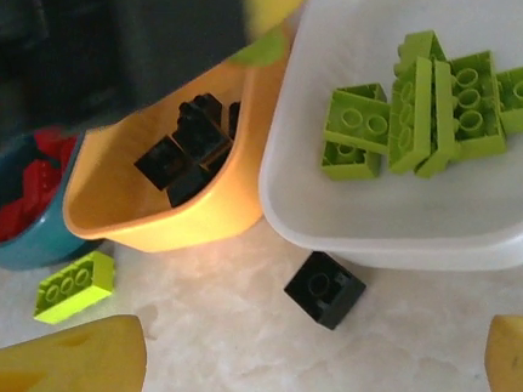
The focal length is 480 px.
### What's the approach distance from the fingertips to the black lego at pixel (x=324, y=289) (mm)?
136 mm

### Say whether the loose lime lego at pixel (x=72, y=285) is left of the gripper.
yes

### Find the left/right offset of the orange container at pixel (x=168, y=214) relative to the tips of the gripper. I need it in mm.
86 mm left

### Lateral offset, tool tip to the black lego at pixel (x=324, y=289) (mm)?
6 mm right

